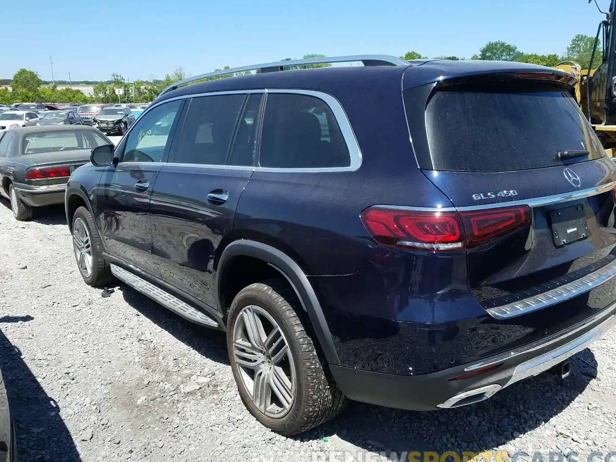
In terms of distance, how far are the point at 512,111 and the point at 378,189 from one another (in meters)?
0.84

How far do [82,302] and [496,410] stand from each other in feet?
12.9

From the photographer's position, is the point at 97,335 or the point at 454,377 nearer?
the point at 454,377

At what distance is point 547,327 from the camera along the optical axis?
2429mm

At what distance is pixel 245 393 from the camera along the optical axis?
318cm

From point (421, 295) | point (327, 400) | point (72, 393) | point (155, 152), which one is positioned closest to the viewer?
point (421, 295)

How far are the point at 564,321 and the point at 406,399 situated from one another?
87 cm

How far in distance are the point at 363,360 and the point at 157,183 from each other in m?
2.23

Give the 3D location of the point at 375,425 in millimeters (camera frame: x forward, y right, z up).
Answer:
(3080, 395, -1136)

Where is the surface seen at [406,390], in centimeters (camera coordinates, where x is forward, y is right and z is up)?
(230, 43, -69)

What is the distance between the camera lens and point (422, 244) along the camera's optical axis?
2.16 metres

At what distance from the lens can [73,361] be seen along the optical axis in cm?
396

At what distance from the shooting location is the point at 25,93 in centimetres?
7511

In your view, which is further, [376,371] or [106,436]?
[106,436]

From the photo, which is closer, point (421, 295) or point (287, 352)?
point (421, 295)

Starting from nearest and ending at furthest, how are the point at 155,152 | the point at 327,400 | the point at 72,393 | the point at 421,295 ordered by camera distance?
the point at 421,295 < the point at 327,400 < the point at 72,393 < the point at 155,152

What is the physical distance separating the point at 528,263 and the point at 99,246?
13.6 ft

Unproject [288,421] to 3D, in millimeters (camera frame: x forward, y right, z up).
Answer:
(2823, -103, -1018)

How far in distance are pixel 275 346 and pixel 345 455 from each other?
2.27 ft

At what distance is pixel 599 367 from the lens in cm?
357

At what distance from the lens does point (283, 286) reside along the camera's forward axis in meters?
2.86

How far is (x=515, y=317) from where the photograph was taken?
228 cm

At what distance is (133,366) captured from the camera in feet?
12.8
